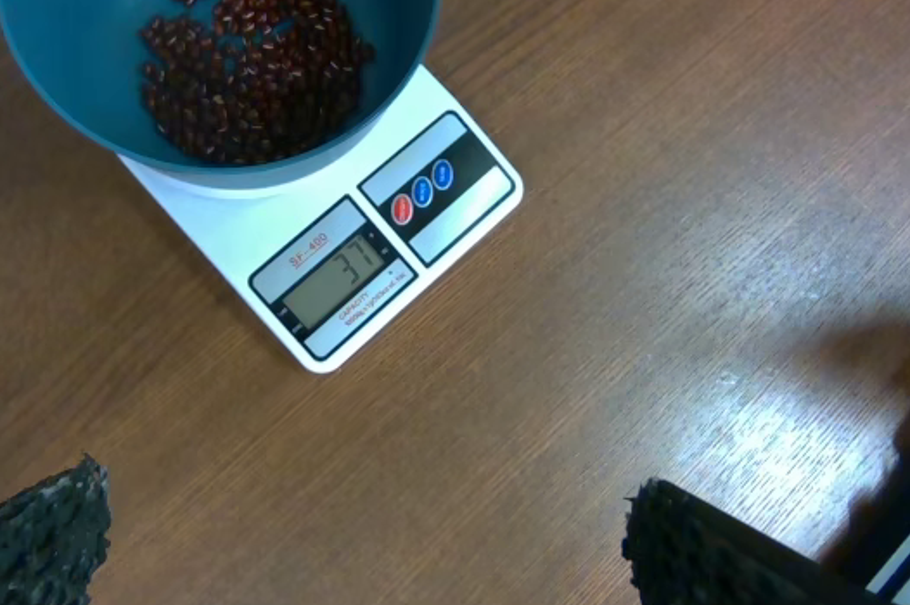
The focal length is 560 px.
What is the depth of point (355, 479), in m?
0.29
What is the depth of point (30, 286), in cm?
29.3
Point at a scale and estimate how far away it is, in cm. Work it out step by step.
Location: (329, 248)
Edge pixels: (219, 272), (437, 80)
Size in the image = √((437 − 219)² + (272 − 80)²) = 290 px
Real size ≈ 15.3 cm
Distance = focal length × real size / size in the image = 560 × 15.3 / 290 = 29.5 cm
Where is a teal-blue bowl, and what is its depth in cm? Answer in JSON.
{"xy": [71, 31], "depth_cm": 24.0}
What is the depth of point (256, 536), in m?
0.28
